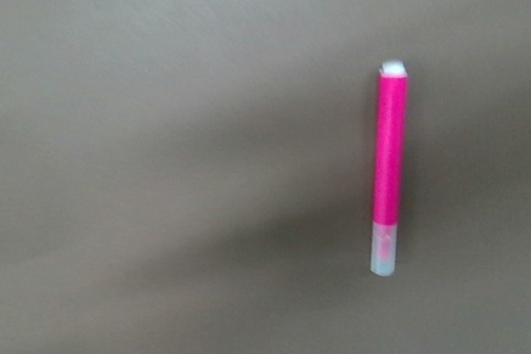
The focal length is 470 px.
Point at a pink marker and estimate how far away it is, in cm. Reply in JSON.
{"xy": [393, 82], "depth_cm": 27.0}
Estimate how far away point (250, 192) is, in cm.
30.1
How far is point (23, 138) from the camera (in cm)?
29.1
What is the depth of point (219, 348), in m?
0.339
